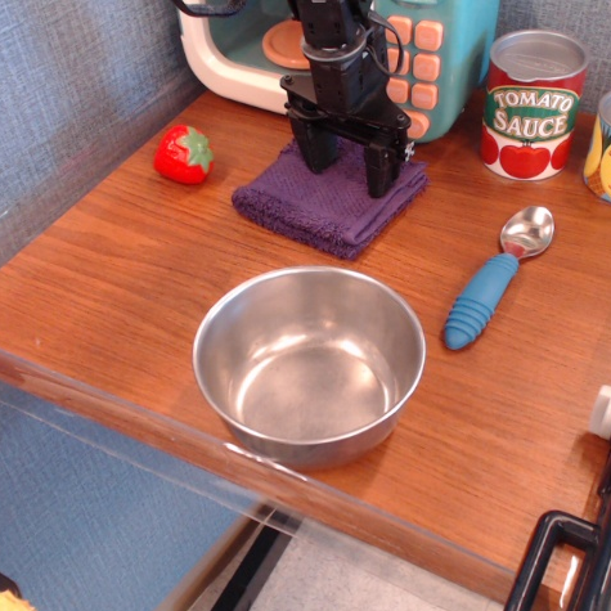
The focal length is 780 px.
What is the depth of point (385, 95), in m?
0.506
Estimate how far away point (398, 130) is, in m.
0.493
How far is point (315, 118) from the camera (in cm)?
53.4
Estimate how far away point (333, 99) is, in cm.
49.7
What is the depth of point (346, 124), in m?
0.522
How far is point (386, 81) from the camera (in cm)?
51.5
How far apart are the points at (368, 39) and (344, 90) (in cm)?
3.4
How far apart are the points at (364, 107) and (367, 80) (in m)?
0.017
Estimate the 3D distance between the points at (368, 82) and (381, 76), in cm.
1.4
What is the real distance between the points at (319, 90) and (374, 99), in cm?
3.6
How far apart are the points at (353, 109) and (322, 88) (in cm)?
2.4
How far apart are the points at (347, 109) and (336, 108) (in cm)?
1.0
